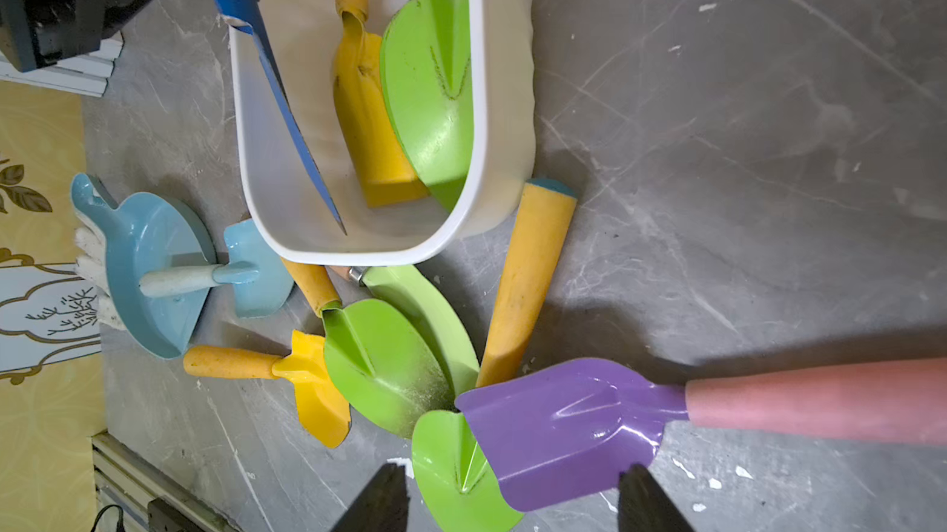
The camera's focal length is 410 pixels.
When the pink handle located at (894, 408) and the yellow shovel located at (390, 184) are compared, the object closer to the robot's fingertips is the pink handle.
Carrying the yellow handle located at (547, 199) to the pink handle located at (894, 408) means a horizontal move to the right in the frame.
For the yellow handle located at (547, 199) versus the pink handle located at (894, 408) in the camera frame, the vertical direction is up.
